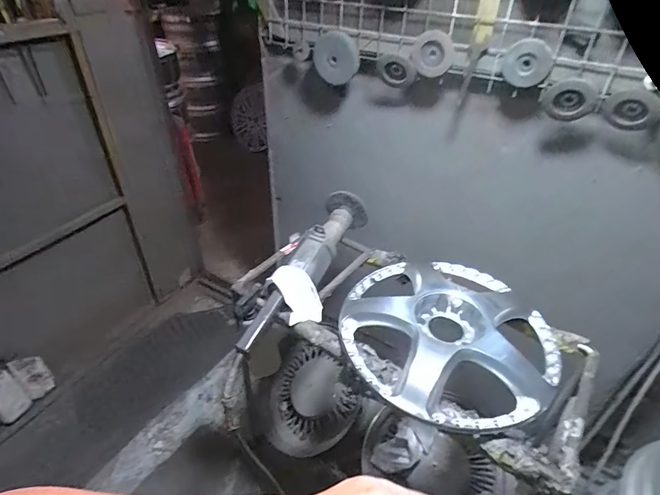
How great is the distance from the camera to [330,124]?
1.209 m

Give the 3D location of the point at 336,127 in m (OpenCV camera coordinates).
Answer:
(0.019, -0.362, 1.222)

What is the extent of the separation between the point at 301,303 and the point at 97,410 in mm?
1069

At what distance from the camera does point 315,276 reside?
37.50 inches

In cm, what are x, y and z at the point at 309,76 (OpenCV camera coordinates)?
(-5.8, -47.6, 112.9)

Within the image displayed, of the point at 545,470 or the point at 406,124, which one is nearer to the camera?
the point at 545,470

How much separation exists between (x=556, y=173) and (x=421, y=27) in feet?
1.506

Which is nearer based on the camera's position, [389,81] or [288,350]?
[389,81]

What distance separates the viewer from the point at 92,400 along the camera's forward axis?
4.823 ft

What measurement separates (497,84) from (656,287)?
0.584 m

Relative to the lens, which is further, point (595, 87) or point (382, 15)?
point (382, 15)

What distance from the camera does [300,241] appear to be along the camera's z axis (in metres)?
1.007

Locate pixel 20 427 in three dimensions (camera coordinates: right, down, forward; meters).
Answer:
(-0.996, 0.579, 1.301)

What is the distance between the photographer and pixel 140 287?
1.733 metres

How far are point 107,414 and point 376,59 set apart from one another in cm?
148.4

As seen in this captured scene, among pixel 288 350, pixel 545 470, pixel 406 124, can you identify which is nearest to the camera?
pixel 545 470

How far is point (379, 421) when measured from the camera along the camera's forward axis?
3.567 feet

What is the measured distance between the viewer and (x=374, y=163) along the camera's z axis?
1314 millimetres

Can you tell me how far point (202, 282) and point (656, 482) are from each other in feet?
5.300

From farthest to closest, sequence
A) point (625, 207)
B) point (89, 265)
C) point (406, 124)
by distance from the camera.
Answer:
point (89, 265), point (406, 124), point (625, 207)

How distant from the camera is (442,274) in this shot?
3.200 feet

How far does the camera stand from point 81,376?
147.3 centimetres

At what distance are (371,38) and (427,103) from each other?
20.5cm
